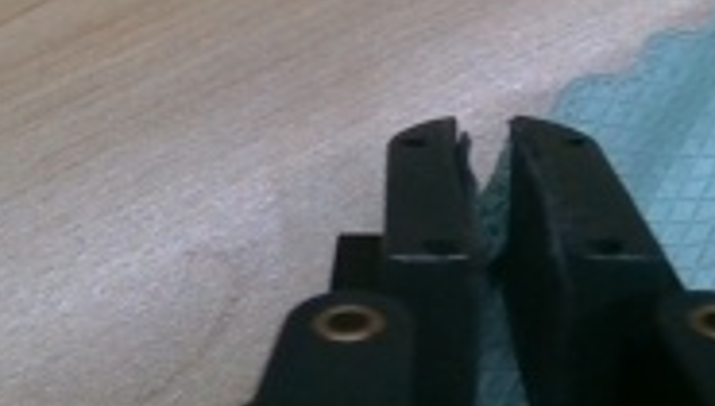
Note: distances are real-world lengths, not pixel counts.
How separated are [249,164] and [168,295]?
21 mm

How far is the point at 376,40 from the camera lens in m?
0.123

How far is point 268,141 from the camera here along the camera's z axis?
119 mm

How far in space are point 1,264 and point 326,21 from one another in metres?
0.056

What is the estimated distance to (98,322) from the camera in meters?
0.113

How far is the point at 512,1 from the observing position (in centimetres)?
12.4

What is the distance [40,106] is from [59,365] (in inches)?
1.46

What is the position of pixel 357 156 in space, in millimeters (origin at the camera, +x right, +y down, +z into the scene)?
(0, -7, 118)

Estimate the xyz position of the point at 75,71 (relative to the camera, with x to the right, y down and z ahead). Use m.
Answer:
(-0.041, -0.019, 0.124)

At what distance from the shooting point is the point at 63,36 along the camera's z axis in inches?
4.94

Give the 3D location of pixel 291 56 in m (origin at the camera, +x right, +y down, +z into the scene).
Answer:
(-0.010, -0.022, 0.123)

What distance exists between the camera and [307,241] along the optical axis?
0.115 m

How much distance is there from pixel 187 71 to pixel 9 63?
0.086 feet

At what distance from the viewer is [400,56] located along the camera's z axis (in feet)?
0.401

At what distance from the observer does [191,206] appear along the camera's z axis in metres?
0.117

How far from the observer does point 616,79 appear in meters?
0.116

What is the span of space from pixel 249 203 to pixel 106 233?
0.020 meters

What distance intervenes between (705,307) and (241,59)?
0.077 meters
